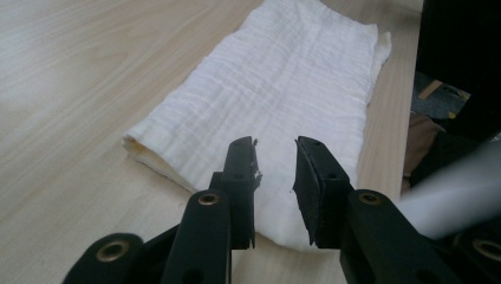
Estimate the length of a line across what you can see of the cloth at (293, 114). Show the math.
True size ≈ 14.3 cm
Endpoints: (202, 60), (358, 153)
Apparent size = √((358 - 202)² + (153 - 60)²) = 182 px
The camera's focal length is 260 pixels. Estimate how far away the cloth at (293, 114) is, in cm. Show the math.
Distance = focal length · true size / apparent size = 260 · 14.3 / 182 = 20.4 cm
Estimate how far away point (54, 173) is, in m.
0.145
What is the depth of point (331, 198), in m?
0.074
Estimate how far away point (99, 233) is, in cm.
13.2
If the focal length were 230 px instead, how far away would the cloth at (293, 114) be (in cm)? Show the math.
Distance = focal length · true size / apparent size = 230 · 14.3 / 182 = 18.1 cm
